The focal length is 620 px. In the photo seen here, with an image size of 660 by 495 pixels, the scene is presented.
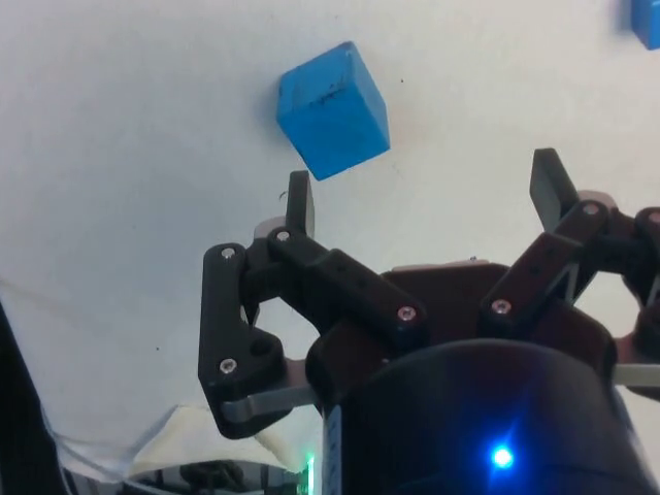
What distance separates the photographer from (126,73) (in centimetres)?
37.9

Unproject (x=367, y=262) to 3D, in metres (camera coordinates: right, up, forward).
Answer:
(0.028, -0.003, 0.489)

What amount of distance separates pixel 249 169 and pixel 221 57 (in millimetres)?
81

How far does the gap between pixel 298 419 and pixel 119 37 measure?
16.01 inches

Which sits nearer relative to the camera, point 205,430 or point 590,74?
point 590,74

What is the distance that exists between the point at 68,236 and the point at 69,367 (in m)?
0.165

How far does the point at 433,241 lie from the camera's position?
475mm

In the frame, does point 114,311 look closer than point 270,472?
Yes

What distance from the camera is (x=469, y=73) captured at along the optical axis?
1.251 ft

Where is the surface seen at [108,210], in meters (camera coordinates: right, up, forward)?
(-0.160, 0.034, 0.452)

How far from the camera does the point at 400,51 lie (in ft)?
1.216

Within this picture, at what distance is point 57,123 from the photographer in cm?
40.2

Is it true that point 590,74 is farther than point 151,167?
No

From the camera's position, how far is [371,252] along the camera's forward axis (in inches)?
18.98

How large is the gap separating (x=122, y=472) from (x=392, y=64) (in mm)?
555

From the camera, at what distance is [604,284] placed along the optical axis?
509 mm

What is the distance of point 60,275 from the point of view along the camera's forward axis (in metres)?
0.496

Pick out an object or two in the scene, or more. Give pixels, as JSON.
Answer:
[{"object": "small blue cube", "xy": [648, 20]}]
